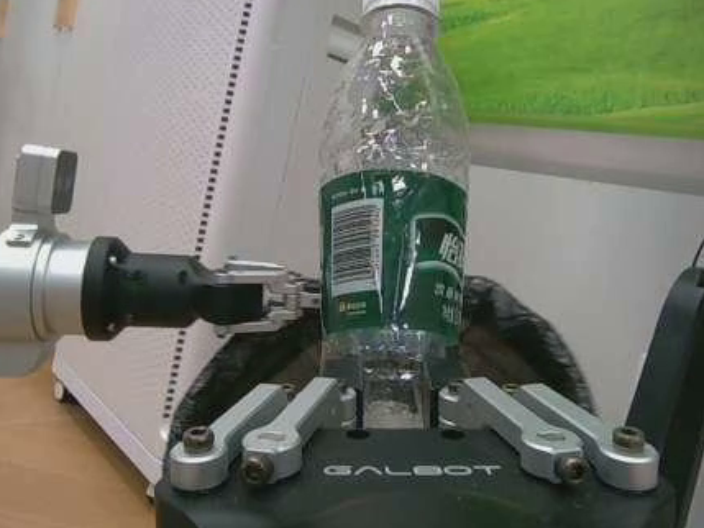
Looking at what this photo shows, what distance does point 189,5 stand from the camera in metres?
1.12

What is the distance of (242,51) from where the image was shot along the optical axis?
0.98 meters

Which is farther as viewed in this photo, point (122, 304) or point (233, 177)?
point (233, 177)

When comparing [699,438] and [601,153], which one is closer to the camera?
[699,438]

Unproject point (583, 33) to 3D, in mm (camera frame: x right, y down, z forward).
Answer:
(412, -411, 1115)

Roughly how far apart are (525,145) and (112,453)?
97.9cm

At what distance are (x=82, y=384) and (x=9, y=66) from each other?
1.36m

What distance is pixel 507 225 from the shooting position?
1211 mm

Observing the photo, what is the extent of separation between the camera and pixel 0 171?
2056mm

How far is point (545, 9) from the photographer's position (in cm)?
117.7

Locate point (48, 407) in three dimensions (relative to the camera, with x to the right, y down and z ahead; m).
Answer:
(-0.641, 0.302, 1.376)

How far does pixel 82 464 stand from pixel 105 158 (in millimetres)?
611

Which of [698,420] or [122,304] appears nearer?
[122,304]

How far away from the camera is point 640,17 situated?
40.90 inches

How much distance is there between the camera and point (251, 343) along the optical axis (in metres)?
0.45

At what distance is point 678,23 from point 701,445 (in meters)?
0.64

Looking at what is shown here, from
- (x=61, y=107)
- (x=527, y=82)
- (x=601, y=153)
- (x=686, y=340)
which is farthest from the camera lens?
(x=61, y=107)

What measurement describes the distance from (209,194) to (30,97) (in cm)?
121.4

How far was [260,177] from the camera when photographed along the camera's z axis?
1036mm

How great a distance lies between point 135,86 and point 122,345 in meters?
0.51

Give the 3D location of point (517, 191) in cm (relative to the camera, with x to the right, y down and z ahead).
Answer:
(31.1, -13.8, 120.0)

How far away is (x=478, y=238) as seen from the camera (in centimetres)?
125.3

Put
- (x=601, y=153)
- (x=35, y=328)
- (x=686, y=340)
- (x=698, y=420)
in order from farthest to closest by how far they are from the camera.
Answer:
(x=601, y=153), (x=698, y=420), (x=686, y=340), (x=35, y=328)
